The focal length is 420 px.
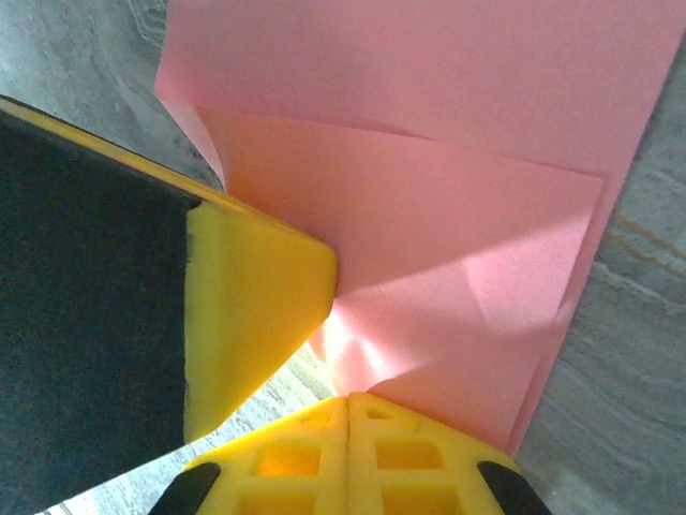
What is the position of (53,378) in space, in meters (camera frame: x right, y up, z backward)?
(-0.036, -0.015, -0.051)

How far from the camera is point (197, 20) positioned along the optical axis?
0.10 metres

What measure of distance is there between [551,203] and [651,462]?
0.142 feet

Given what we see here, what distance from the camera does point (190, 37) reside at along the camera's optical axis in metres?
0.10

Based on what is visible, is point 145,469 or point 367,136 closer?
point 367,136

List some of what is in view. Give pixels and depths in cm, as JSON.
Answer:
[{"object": "paper", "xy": [450, 215], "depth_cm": 7.3}]

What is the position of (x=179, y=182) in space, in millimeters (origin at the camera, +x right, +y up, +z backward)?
(-25, 11, -63)

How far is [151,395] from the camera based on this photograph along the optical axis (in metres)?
0.06

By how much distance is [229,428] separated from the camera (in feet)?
0.41

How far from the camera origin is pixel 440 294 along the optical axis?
3.04 inches

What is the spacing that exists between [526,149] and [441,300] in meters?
0.03

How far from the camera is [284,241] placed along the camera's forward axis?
6.8 centimetres

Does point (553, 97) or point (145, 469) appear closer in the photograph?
point (553, 97)

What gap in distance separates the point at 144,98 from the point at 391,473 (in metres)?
0.11

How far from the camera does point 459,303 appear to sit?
0.249ft

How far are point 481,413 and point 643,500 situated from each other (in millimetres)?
27

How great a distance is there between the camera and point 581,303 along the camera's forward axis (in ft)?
0.21

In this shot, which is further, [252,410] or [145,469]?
[145,469]
